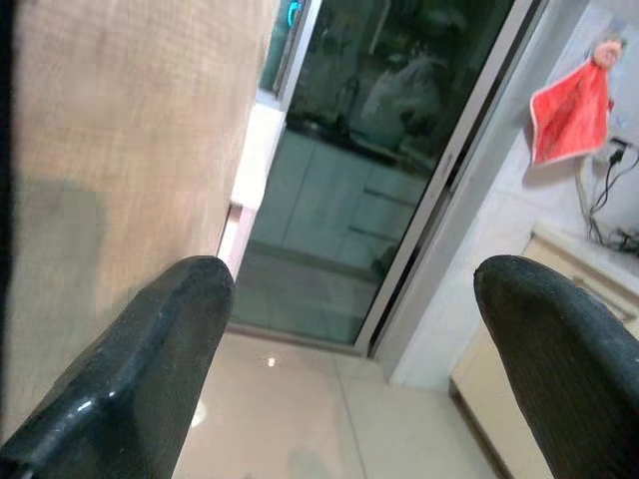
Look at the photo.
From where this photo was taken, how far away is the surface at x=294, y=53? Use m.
0.979
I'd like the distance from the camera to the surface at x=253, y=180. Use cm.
62.7
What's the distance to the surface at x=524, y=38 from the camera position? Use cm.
110.6
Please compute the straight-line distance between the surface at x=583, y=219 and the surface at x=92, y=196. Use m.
1.425
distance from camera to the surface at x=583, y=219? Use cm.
122.7
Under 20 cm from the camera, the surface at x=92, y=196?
yep
